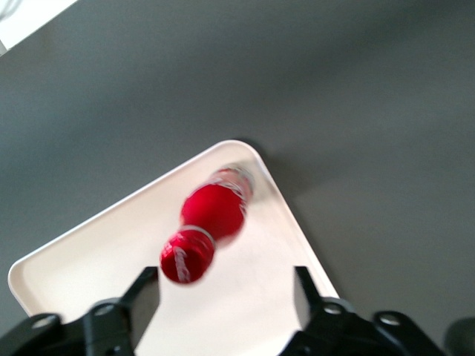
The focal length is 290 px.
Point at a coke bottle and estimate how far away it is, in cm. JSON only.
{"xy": [213, 211], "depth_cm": 20.0}
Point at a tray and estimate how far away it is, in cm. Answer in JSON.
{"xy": [238, 311], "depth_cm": 35.8}
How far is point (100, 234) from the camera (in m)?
0.356
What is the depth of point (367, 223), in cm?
32.4
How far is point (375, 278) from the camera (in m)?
0.335
